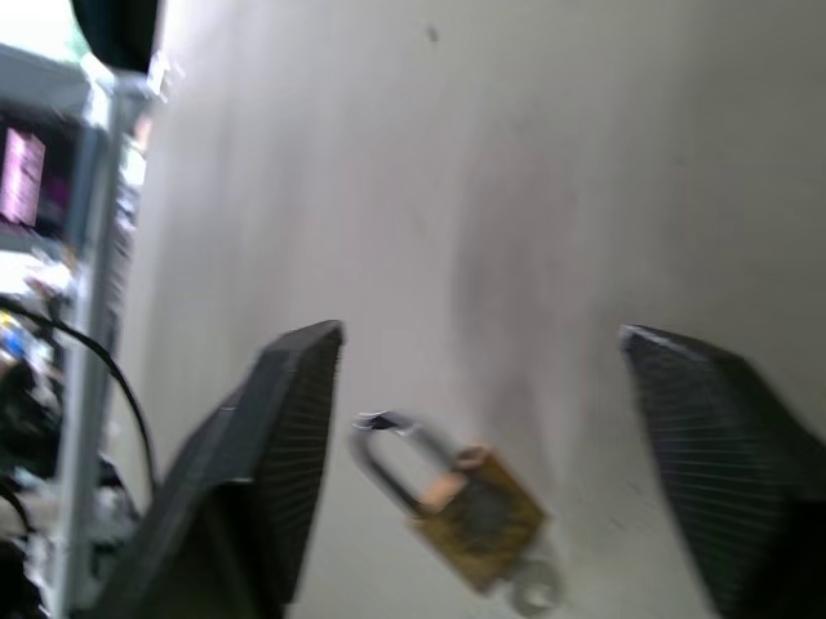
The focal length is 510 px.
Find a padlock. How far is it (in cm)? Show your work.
Location: (474, 515)
Edges: (410, 516), (485, 446)
Size in the image = √((485 − 410)² + (516 − 446)²) = 103 px
Real size ≈ 2.2 cm
Depth = focal length × real size / size in the image = 510 × 2.2 / 103 = 10.9 cm
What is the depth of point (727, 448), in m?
0.067
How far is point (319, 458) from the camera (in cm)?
8.2
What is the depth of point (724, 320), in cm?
8.5
